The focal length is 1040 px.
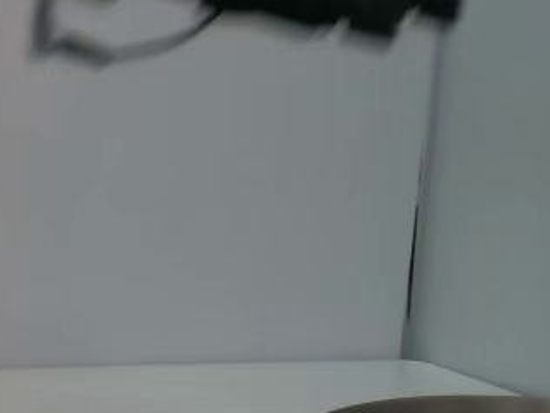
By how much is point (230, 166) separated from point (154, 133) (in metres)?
0.07

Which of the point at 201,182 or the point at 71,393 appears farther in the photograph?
the point at 201,182

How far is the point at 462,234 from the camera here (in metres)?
0.97

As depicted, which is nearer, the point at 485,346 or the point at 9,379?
the point at 9,379

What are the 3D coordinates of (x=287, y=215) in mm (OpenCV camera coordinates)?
(12, 8, 957)

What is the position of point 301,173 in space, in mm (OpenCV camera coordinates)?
(24, -30, 959)

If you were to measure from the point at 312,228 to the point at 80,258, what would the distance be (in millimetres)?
216

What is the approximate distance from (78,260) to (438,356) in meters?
0.36

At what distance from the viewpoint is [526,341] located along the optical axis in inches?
35.11

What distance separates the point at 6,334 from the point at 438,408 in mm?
553

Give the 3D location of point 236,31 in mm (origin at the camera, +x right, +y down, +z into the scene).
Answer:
(-33, -150, 911)

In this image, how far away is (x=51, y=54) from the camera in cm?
84.6

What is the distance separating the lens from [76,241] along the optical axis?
0.87 m

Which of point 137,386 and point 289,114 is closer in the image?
point 137,386

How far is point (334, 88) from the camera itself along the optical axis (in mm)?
963

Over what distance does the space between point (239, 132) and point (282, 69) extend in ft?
0.23

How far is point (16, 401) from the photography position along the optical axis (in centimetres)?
74.2

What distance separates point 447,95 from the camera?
100.0 centimetres

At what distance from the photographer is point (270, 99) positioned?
93.5 centimetres

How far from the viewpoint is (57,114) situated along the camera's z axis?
852mm

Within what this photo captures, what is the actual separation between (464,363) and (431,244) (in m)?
0.12
